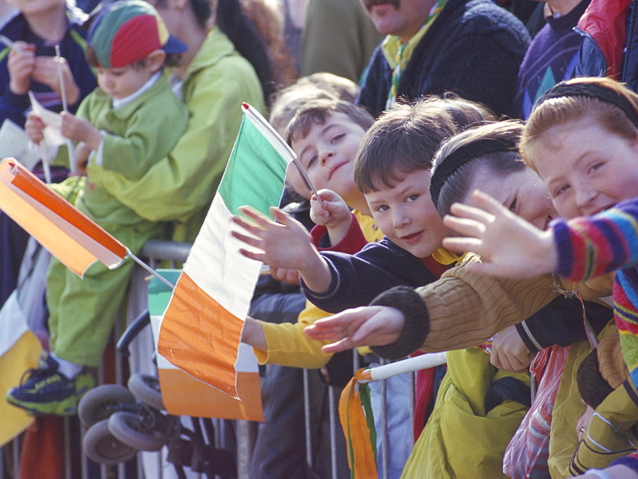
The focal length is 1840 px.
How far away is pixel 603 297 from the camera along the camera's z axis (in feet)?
12.7

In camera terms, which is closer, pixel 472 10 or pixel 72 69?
pixel 472 10

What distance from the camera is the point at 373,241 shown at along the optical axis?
574 centimetres

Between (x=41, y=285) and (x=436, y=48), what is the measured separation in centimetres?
316

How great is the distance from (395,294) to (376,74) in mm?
3573

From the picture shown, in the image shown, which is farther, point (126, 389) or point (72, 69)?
point (72, 69)

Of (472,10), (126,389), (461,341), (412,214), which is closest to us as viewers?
(461,341)

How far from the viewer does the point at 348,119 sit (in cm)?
606

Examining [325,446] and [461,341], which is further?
[325,446]

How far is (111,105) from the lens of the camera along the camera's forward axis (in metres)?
8.50

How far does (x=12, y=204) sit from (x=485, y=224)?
8.69 feet

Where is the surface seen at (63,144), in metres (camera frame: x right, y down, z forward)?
(-1.25, -0.46, 8.99)

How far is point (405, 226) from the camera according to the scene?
14.8ft

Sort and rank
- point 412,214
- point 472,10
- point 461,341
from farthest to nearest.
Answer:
1. point 472,10
2. point 412,214
3. point 461,341

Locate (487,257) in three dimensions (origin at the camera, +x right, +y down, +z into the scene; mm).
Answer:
(254, 27, 2760)

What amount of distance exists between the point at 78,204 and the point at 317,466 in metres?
2.37

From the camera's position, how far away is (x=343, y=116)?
6.06m

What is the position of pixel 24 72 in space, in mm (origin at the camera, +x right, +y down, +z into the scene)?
(-1498, -846, 9341)

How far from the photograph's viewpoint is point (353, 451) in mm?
5070

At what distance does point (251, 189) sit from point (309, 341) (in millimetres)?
1542

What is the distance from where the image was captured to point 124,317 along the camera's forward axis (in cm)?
865

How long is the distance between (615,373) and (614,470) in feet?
2.05

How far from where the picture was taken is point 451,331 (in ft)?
12.2
